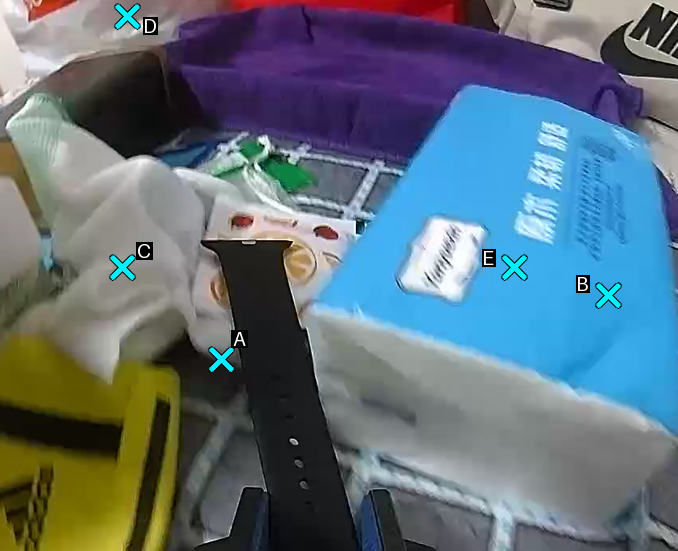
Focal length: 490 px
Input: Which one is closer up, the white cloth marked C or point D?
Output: The white cloth marked C
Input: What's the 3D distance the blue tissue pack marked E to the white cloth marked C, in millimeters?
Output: 106 mm
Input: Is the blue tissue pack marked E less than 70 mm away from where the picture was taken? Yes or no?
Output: No
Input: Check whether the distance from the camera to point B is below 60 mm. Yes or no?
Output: No
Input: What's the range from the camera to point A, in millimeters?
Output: 148 mm
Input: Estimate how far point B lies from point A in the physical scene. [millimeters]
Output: 111 mm
